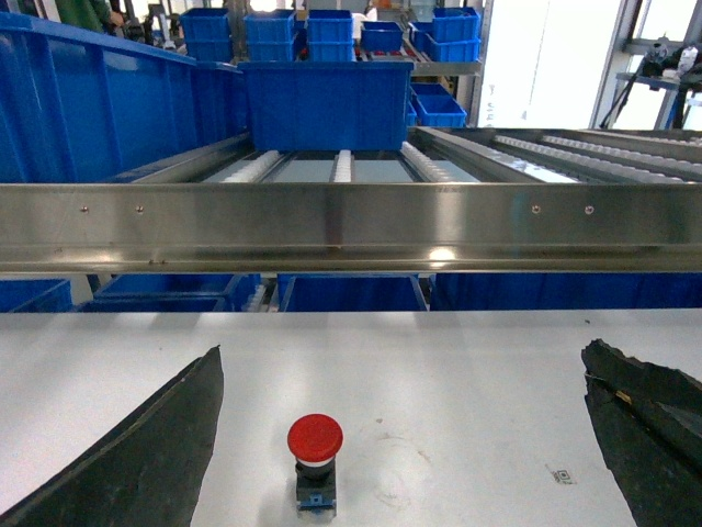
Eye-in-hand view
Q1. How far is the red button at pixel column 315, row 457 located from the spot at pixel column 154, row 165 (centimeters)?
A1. 43.4 centimetres

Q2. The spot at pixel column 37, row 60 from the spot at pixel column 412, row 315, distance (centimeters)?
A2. 46.5 centimetres

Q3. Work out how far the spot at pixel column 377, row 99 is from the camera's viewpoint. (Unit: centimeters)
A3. 89.4 centimetres

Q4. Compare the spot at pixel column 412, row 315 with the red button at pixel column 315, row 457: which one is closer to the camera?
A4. the red button at pixel column 315, row 457

